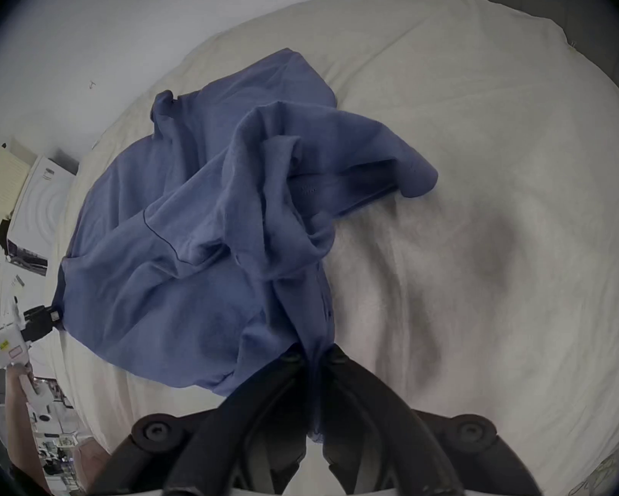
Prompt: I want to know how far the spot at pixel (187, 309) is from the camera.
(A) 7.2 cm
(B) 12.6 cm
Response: B

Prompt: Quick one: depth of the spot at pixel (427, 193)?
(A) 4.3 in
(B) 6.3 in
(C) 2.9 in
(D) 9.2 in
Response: A

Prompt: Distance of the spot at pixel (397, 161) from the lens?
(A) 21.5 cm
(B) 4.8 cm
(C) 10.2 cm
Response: C

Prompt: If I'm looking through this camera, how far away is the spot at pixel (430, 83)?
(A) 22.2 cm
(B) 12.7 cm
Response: B

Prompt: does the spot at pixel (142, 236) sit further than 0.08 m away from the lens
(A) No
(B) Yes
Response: B

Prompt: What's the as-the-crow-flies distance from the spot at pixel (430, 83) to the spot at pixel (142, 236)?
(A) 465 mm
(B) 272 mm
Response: B

